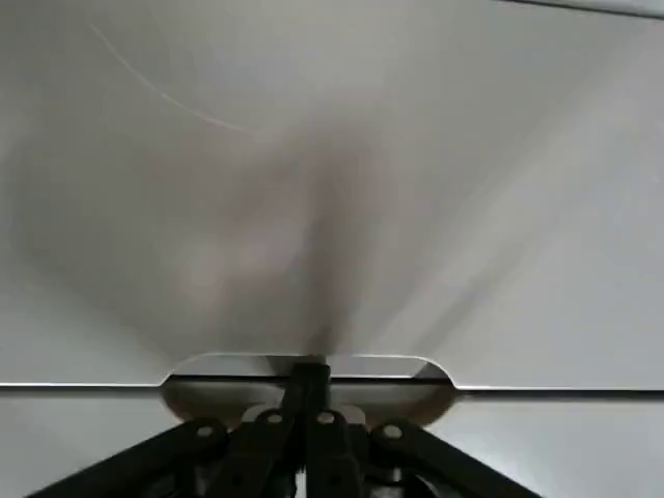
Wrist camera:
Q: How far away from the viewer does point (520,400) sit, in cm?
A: Depth: 16.1 cm.
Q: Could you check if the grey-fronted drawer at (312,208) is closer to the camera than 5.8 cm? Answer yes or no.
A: no
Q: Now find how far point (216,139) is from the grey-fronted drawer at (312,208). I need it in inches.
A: About 1.6 in.
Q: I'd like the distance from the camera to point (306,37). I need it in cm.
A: I'd estimate 13.7 cm.
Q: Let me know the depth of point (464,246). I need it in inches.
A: Looks like 5.8 in.
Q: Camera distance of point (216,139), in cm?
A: I'd say 13.7 cm.
